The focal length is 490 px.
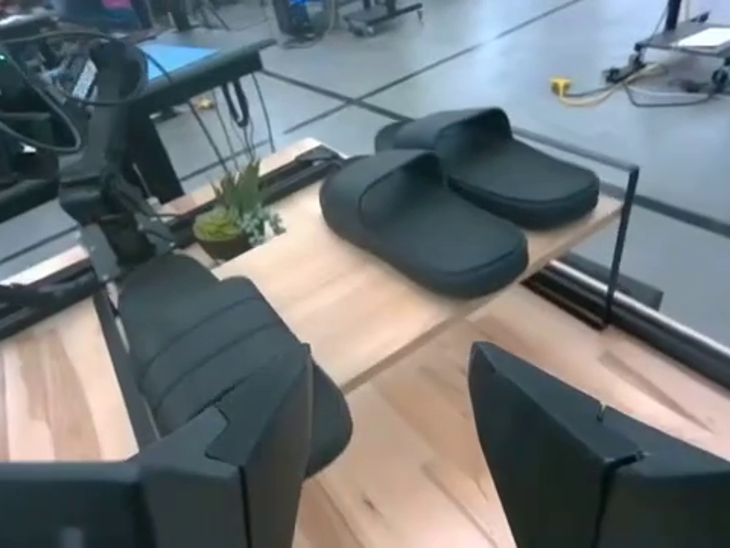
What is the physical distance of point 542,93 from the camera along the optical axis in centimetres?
322.0

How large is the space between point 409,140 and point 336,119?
10.204 feet

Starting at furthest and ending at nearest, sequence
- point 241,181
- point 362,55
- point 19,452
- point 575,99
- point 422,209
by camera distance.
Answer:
point 362,55, point 575,99, point 241,181, point 19,452, point 422,209

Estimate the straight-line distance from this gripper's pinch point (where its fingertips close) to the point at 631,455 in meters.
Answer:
0.055

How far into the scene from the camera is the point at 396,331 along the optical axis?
0.354 m

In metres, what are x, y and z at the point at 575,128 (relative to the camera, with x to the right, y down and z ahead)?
(1.179, -0.815, 2.808)

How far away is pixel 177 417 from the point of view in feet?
0.897

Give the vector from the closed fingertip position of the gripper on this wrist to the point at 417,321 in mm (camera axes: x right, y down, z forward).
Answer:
(31, 15, 247)

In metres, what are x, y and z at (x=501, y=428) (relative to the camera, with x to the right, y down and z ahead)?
(0.024, 0.028, 0.089)

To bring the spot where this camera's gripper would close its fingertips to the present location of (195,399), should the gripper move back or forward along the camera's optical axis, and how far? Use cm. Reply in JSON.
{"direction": "forward", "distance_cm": 16.4}

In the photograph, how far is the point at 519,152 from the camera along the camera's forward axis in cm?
45.6

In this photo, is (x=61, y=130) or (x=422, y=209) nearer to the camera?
(x=422, y=209)

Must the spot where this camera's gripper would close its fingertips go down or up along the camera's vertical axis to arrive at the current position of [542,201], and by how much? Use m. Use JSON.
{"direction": "up", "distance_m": 0.076}

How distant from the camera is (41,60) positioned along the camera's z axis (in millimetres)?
538

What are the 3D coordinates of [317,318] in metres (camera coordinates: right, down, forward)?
(-0.037, 0.034, 0.378)

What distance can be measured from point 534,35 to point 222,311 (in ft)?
14.765

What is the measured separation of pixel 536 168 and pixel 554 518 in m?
0.398

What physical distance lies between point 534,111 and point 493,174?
114.84 inches

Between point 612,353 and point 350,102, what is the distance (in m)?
3.398

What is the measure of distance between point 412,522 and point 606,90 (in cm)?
333.2

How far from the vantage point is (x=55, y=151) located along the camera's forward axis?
0.480 meters

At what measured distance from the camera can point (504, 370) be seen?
9.0 centimetres

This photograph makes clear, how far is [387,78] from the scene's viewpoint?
3816mm

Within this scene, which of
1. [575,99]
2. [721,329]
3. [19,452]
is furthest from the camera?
[575,99]

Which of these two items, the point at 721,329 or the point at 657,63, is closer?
the point at 721,329

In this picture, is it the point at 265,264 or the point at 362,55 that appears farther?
the point at 362,55

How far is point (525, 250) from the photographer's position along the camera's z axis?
1.151 ft
